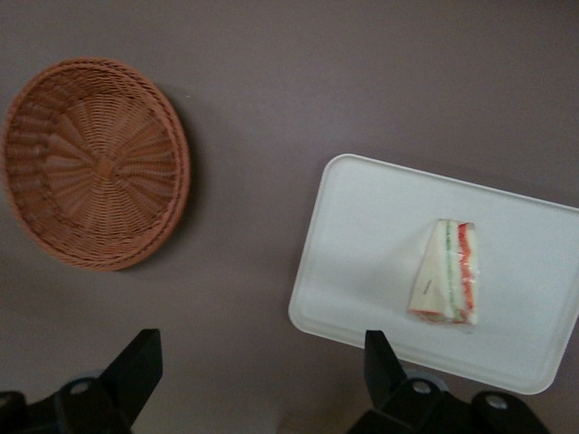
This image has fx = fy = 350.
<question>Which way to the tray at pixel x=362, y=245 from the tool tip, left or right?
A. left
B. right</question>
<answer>B.</answer>
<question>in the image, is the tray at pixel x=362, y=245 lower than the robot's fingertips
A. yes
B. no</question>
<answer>B.</answer>
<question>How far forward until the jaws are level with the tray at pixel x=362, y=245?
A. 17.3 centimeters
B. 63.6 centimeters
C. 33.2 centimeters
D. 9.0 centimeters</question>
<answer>C.</answer>
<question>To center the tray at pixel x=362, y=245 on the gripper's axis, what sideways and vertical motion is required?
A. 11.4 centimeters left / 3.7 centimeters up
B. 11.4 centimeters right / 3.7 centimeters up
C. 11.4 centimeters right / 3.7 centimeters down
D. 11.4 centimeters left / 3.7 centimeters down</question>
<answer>C.</answer>
